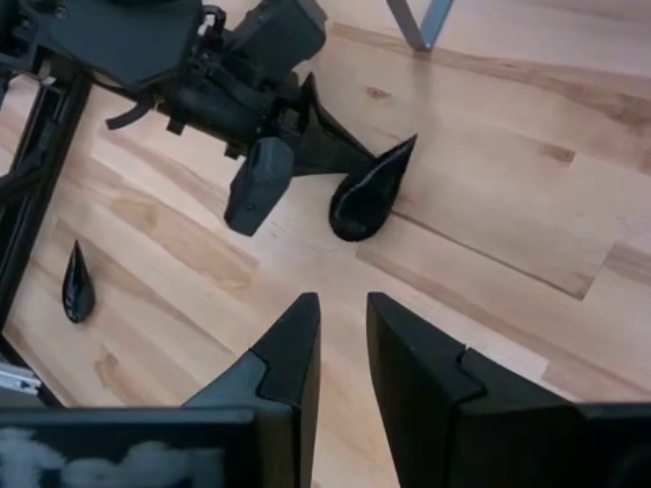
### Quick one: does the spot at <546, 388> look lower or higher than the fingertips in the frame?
Lower.

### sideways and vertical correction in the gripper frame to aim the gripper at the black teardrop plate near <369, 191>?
1.4 inches right / 1.2 inches down.

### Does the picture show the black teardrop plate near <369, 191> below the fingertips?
No.

